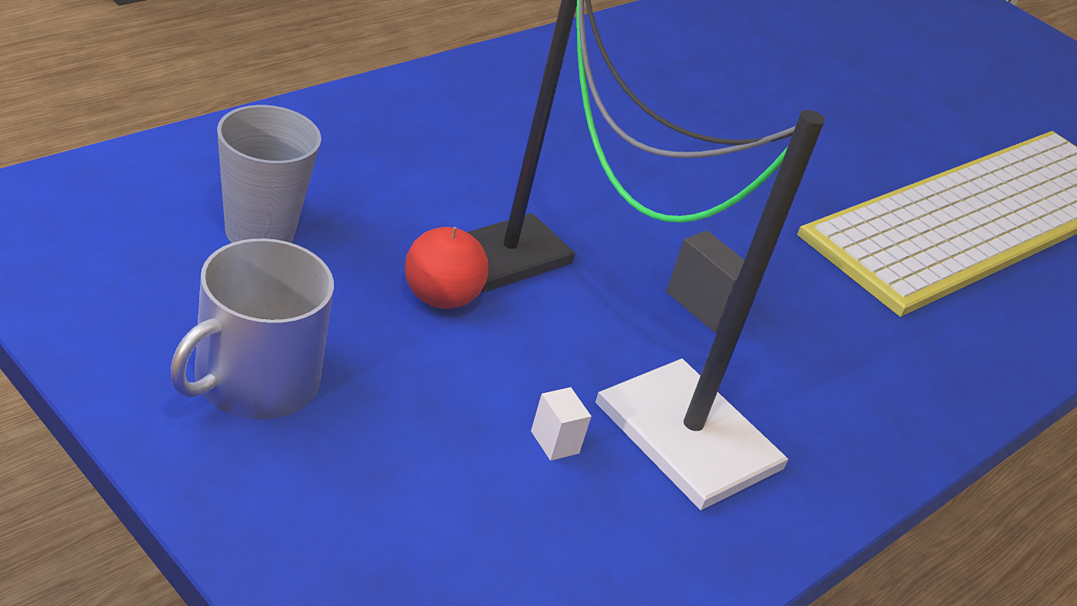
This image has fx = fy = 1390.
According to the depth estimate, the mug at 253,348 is 945 millimetres from the camera.
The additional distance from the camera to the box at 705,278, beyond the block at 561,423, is 166 millimetres.
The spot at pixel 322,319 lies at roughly 964 millimetres from the camera.
